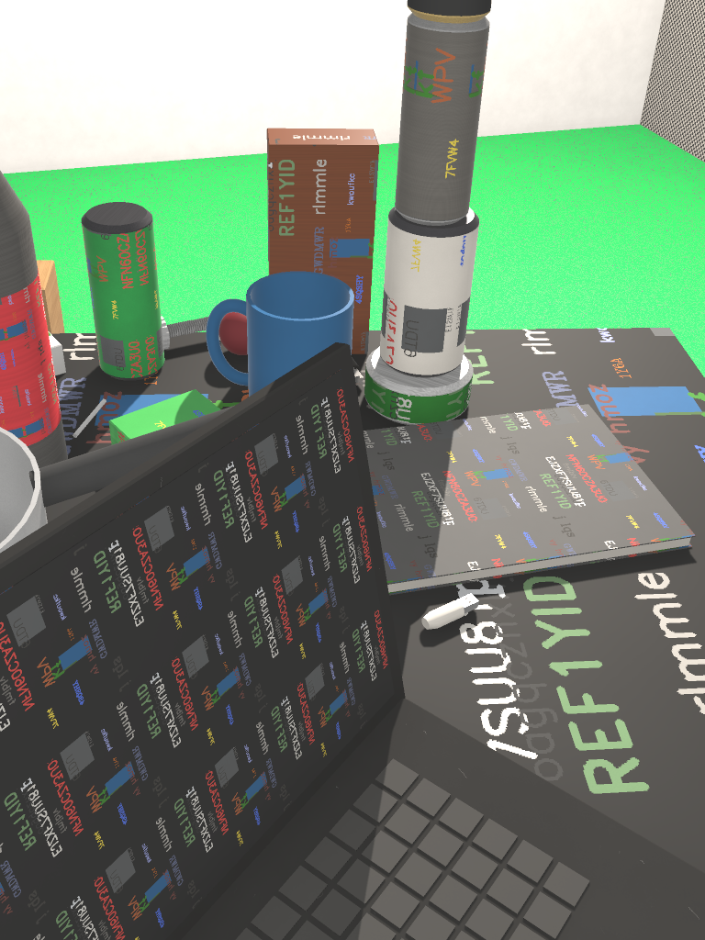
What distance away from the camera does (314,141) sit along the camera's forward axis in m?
0.764

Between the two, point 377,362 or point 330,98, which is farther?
point 330,98

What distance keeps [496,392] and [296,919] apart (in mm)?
487

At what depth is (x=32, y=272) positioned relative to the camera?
0.629 m

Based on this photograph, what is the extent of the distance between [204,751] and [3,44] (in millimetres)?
3506

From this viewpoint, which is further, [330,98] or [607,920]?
[330,98]

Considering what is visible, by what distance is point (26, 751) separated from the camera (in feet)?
1.149

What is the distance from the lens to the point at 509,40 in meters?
3.947

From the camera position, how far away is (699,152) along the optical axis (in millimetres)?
4024

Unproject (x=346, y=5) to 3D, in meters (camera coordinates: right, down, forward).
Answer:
(-0.022, -1.688, 3.667)

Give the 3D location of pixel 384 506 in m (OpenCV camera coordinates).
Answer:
(0.022, 0.025, 0.688)

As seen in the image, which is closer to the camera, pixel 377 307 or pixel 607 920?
pixel 607 920

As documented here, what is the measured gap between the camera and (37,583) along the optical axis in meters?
0.340

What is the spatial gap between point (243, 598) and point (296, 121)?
3.702 meters

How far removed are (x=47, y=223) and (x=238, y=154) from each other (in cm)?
89.5

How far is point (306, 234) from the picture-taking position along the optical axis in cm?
80.0

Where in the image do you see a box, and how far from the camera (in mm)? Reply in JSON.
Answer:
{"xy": [325, 209], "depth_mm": 790}

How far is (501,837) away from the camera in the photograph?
1.587 ft
